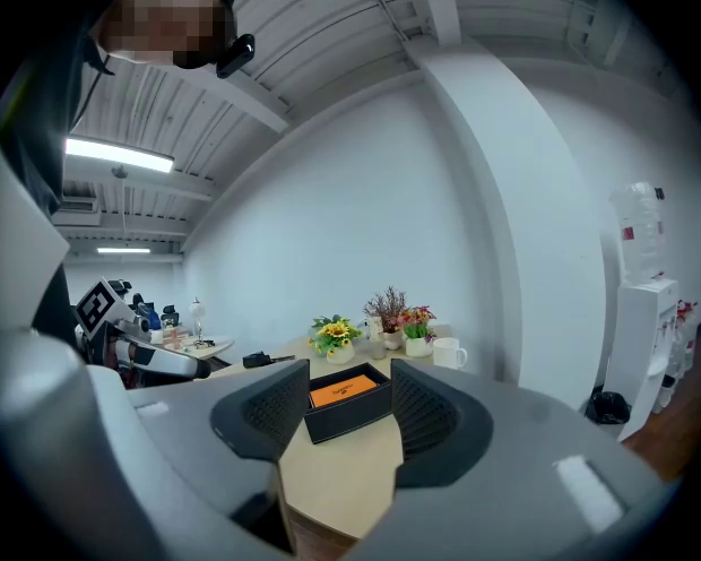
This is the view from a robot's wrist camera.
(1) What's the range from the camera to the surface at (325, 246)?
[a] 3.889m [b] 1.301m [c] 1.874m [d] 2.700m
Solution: [b]
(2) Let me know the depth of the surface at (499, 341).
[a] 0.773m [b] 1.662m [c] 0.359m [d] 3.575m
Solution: [a]
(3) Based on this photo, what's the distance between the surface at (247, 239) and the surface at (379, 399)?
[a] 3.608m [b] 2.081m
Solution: [b]
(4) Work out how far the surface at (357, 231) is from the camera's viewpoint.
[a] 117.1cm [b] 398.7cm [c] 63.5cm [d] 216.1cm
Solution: [a]
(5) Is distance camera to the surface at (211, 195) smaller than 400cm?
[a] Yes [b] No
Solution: [a]
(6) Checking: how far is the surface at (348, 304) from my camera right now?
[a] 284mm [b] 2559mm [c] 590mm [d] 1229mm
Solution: [d]
